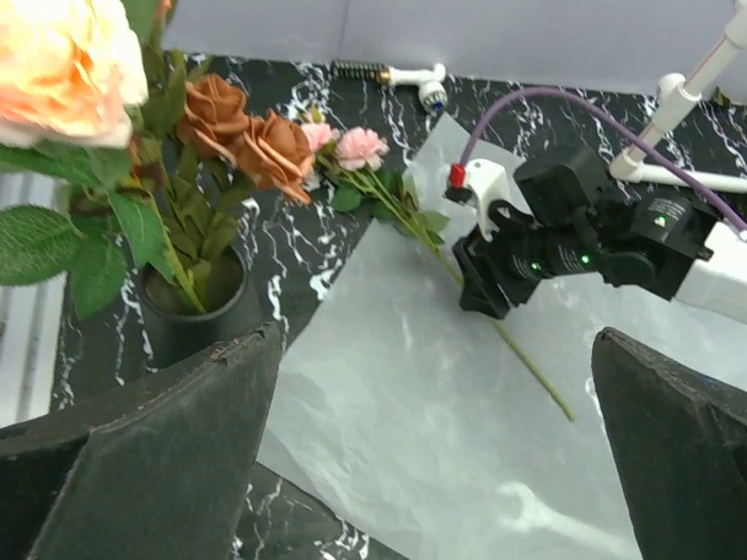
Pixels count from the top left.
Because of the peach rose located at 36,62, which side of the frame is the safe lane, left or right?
right

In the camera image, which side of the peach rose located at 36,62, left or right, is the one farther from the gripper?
left

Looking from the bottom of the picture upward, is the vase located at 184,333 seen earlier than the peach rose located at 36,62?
yes

